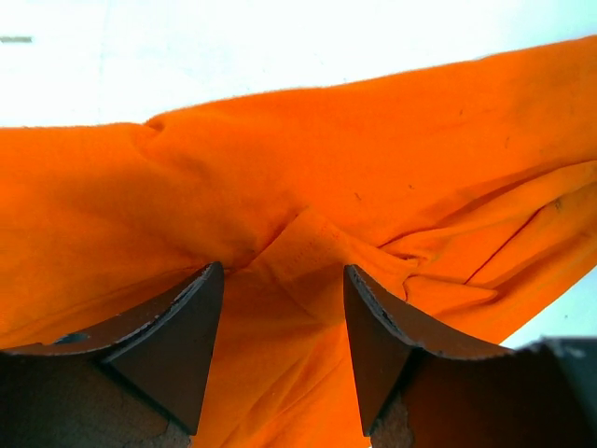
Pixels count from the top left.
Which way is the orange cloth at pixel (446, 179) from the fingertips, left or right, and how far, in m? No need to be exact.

That's 0.10 m right.

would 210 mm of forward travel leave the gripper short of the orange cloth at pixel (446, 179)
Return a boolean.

False

